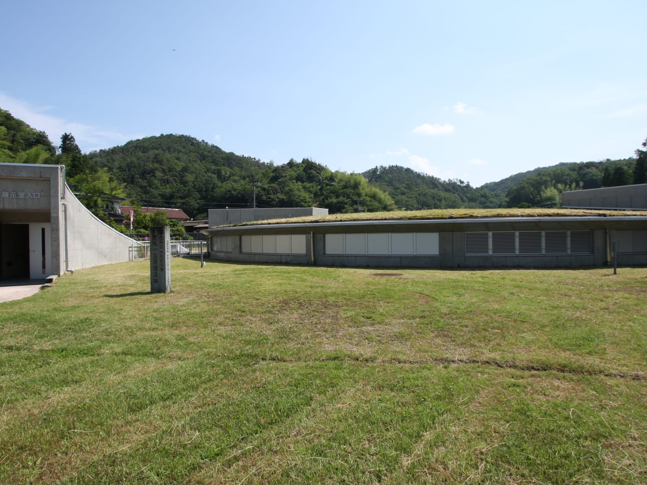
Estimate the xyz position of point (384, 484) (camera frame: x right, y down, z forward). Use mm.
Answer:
(495, 2015, 3311)

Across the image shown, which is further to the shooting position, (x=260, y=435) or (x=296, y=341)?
(x=296, y=341)

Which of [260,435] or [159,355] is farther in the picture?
[159,355]

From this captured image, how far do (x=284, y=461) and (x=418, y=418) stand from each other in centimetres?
164

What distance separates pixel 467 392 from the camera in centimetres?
519

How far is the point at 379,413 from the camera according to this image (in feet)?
14.8

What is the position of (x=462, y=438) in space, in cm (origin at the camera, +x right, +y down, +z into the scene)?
(137, 197, 406)

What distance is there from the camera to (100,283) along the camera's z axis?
14720 mm

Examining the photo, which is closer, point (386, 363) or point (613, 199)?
point (386, 363)

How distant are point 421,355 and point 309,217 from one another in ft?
61.8

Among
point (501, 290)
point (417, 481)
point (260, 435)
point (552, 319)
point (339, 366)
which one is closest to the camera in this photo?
point (417, 481)

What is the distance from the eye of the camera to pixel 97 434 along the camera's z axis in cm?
390

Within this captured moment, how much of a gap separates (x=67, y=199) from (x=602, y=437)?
68.1 feet

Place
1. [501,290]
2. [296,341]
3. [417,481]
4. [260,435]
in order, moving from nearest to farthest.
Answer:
[417,481], [260,435], [296,341], [501,290]

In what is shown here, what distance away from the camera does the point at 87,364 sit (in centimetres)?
591

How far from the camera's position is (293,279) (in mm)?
15647

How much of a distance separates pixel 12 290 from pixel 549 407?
16519 mm

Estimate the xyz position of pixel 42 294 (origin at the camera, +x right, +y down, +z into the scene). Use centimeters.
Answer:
(-936, 174, 1218)

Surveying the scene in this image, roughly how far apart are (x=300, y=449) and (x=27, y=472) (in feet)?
8.08

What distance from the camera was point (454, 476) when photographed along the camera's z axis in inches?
137

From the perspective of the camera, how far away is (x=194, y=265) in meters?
24.1

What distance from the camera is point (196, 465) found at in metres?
3.45

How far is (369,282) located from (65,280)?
1253cm
